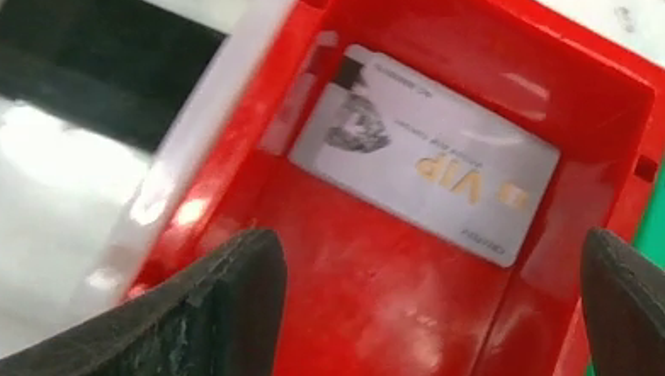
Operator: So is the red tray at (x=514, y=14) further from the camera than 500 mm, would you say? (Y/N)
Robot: N
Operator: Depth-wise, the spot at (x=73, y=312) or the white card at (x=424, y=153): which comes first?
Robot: The spot at (x=73, y=312)
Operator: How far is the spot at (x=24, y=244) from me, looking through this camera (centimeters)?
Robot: Around 27.1 cm
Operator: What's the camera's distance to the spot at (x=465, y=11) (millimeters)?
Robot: Around 228 mm
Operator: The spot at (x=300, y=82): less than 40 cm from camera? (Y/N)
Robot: Y
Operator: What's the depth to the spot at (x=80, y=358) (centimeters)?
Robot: Around 9.0 cm
